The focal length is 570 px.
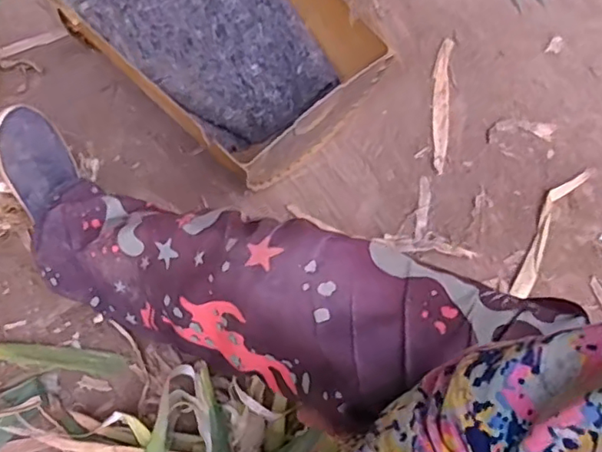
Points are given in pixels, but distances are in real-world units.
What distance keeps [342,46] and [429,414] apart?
2.089 feet

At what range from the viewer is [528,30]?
3.319ft

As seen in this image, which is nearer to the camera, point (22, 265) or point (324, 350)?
point (324, 350)

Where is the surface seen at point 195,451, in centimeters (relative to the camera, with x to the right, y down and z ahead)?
(-12.9, 27.5, 64.9)

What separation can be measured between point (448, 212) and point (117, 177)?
18.86 inches

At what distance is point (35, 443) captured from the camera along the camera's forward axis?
25.59 inches

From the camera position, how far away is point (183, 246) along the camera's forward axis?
51.8 centimetres

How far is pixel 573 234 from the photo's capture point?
86.0 cm

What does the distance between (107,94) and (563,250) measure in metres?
0.703

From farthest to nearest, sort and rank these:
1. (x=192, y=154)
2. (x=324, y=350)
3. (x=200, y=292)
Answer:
(x=192, y=154) > (x=200, y=292) > (x=324, y=350)

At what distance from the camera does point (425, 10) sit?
100.8 cm

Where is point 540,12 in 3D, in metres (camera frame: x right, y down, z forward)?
(0.381, -0.335, 1.027)

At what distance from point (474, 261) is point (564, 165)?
0.223 m

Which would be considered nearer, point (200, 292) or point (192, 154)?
point (200, 292)

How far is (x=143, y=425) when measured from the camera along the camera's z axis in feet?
2.135

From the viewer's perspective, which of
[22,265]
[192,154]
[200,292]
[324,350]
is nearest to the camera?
[324,350]

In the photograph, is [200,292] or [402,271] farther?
[200,292]

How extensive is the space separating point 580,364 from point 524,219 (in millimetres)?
642

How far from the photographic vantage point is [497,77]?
0.967m

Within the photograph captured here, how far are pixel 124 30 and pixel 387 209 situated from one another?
469mm

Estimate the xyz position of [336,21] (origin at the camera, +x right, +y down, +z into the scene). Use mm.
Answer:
(42, -271, 829)

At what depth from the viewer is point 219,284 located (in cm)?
46.3

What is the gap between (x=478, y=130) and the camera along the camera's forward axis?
912mm
